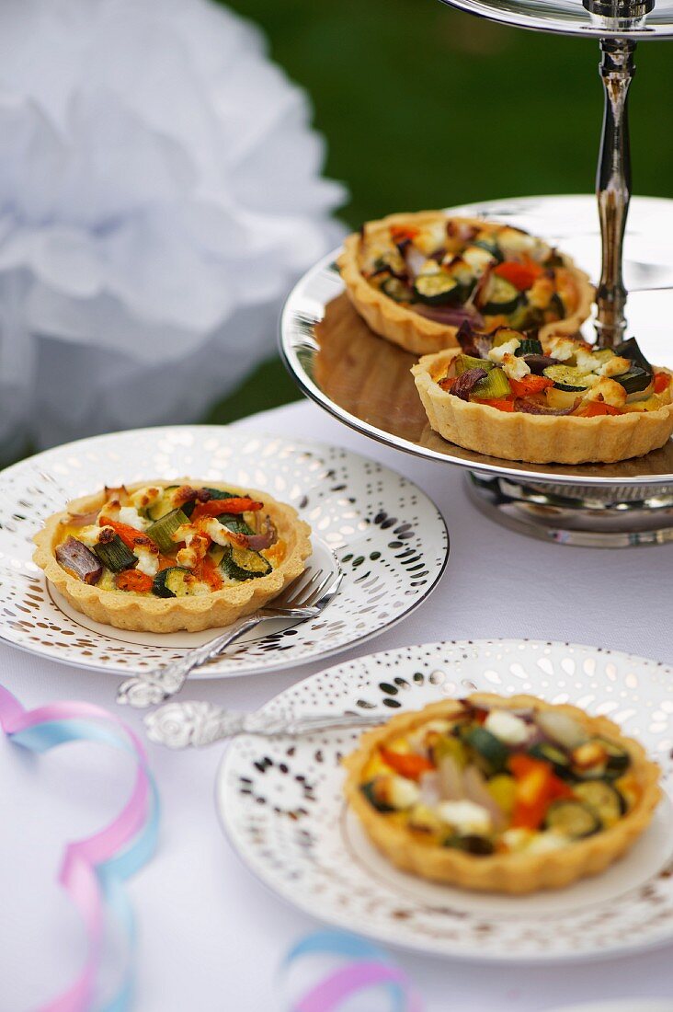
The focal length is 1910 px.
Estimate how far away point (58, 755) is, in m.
0.754
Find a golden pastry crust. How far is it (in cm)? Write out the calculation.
Location: (519, 862)
Endpoints: (352, 808), (650, 820)
Size in the image = sqrt((650 - 352)**2 + (820 - 808)**2) = 298 px
True size ~ 10.1 cm
Depth = focal length * true size / size in the image = 1910 * 10.1 / 298 = 64.7 cm
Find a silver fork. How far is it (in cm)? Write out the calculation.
Location: (238, 722)
Endpoints: (144, 725), (388, 718)
Size in the image = sqrt((388 - 144)**2 + (725 - 718)**2) = 244 px
True size ~ 8.9 cm
Depth = focal length * true size / size in the image = 1910 * 8.9 / 244 = 69.7 cm
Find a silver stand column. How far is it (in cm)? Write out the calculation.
Location: (614, 188)
Endpoints: (609, 345), (618, 39)
Size in the image = sqrt((618 - 609)**2 + (345 - 39)**2) = 306 px
True size ~ 14.8 cm
Depth = focal length * true size / size in the image = 1910 * 14.8 / 306 = 92.4 cm
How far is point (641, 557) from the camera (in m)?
0.895
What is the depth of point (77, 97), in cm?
112.5
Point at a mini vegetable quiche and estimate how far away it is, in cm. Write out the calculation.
Location: (502, 793)
Endpoints: (347, 787), (656, 797)
Size in the image = sqrt((656 - 347)**2 + (797 - 787)**2) = 309 px
True size ~ 10.7 cm
Depth = focal length * true size / size in the image = 1910 * 10.7 / 309 = 66.1 cm
